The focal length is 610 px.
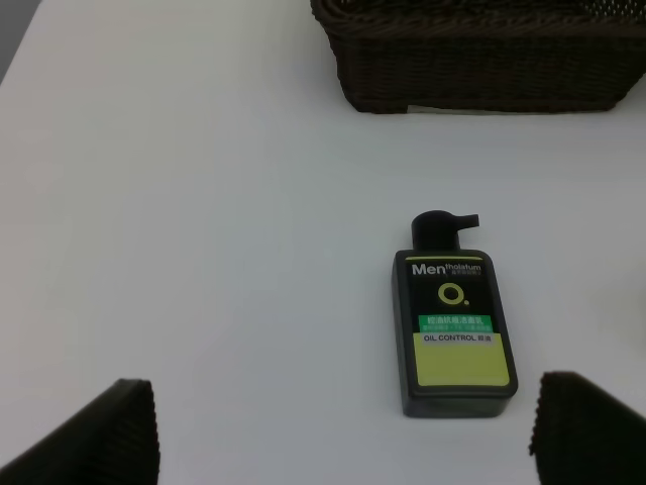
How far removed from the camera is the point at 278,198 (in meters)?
0.487

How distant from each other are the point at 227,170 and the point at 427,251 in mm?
187

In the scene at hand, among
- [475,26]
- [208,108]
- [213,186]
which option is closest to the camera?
[475,26]

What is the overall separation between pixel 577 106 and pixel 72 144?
430 millimetres

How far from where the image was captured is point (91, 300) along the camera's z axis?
433mm

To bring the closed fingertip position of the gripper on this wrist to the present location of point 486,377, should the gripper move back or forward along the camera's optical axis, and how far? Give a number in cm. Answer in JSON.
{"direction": "forward", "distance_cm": 23.7}

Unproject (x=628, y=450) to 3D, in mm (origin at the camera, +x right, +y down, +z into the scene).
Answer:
(44, 30, 90)

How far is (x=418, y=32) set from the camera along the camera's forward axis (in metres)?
0.446

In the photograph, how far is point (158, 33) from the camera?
1.990 ft

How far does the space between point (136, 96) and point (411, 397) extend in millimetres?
370

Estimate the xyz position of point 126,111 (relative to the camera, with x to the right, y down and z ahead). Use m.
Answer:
(-0.178, -0.119, 0.544)

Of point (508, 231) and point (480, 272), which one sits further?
point (508, 231)

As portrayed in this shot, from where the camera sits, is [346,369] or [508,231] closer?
[346,369]

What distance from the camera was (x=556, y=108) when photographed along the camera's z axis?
0.530m

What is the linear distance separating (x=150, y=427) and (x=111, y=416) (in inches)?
0.77

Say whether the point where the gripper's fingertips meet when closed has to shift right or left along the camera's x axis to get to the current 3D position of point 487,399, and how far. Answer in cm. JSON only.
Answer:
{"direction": "right", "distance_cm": 8.9}

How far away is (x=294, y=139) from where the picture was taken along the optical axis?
1.720ft

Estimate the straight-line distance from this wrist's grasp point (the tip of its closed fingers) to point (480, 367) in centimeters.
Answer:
25.9

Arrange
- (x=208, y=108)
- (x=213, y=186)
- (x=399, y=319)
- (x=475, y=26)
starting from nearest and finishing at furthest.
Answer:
(x=399, y=319)
(x=475, y=26)
(x=213, y=186)
(x=208, y=108)

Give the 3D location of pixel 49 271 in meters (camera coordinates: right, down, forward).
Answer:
(-0.202, 0.018, 0.447)

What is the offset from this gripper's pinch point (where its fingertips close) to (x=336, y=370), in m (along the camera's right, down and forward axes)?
(0.002, 0.051, 0.279)

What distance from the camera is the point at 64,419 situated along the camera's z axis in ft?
1.262

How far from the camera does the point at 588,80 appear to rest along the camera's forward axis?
49.8cm

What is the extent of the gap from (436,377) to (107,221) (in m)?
0.276

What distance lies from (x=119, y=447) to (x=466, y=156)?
45.1 cm

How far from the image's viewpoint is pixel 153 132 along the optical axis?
529 millimetres

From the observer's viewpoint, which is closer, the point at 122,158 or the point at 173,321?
the point at 173,321
